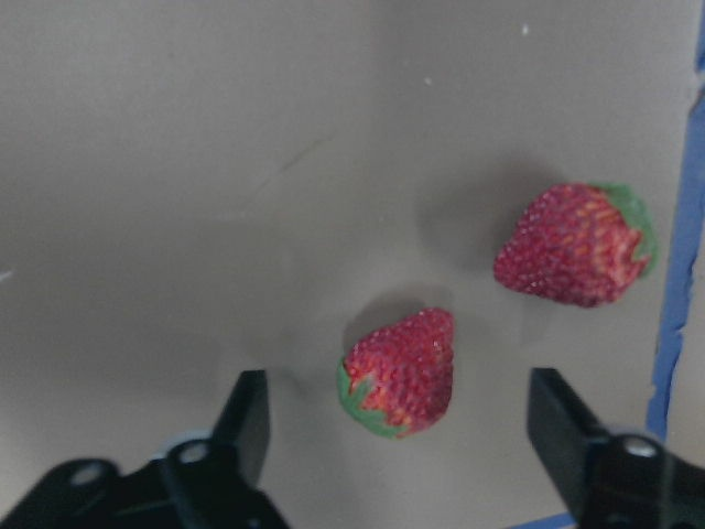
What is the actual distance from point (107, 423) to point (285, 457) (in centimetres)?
5.7

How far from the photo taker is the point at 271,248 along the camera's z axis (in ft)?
0.445

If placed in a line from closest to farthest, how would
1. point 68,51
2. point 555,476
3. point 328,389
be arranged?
point 68,51 < point 555,476 < point 328,389

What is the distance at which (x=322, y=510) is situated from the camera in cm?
18.7

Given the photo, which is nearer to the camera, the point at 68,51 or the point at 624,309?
the point at 68,51

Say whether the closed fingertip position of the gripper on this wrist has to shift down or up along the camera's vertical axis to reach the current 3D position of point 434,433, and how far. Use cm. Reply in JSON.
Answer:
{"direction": "down", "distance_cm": 2.0}

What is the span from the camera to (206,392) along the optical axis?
15.5 cm

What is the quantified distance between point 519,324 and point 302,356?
2.68 inches

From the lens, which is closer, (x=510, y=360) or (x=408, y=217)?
(x=408, y=217)

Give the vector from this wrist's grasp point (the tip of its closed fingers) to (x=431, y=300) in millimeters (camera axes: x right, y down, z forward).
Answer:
(9, -28, -7)

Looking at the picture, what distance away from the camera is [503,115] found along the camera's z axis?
0.422ft

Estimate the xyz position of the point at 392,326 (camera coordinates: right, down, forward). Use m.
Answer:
(0.009, 0.018, 0.147)

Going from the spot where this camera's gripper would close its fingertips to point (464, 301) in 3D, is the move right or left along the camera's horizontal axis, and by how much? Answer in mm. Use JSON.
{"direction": "right", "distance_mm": 19}

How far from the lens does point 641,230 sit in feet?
0.393

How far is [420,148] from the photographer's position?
129 millimetres

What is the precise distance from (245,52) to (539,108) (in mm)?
72

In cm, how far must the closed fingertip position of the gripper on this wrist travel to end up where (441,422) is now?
2.8

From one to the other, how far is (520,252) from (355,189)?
0.045 metres

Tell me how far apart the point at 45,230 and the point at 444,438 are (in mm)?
137

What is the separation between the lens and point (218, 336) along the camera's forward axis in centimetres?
14.6

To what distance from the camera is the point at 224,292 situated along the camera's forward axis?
0.458 feet

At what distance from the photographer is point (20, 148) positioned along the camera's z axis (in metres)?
0.115

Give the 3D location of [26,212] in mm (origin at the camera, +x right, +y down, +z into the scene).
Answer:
(-79, -12, 122)

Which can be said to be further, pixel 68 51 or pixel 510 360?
pixel 510 360

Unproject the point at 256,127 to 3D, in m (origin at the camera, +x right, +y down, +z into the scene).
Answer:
(-0.025, -0.032, 0.121)

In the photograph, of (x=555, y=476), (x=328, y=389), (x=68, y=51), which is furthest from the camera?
(x=328, y=389)

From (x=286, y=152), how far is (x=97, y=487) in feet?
0.263
